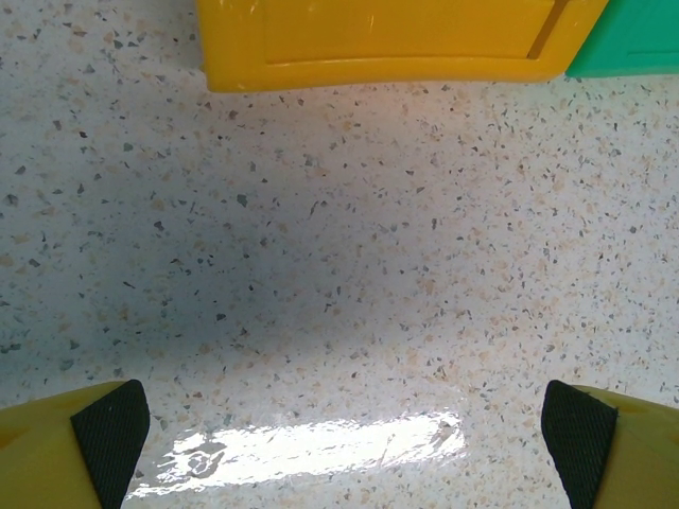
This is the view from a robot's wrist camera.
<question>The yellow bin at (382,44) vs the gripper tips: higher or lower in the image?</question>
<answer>higher</answer>
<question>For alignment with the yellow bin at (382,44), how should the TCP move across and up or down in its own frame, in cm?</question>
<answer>right by 1.0 cm, then up by 7.3 cm</answer>
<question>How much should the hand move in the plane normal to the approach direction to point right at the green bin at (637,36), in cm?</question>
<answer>right by 9.7 cm, then up by 7.5 cm</answer>
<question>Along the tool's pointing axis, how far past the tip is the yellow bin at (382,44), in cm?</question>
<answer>6.5 cm</answer>
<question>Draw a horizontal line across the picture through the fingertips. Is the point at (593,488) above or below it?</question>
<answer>below</answer>
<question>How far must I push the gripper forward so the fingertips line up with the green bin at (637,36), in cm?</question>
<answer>9.0 cm</answer>
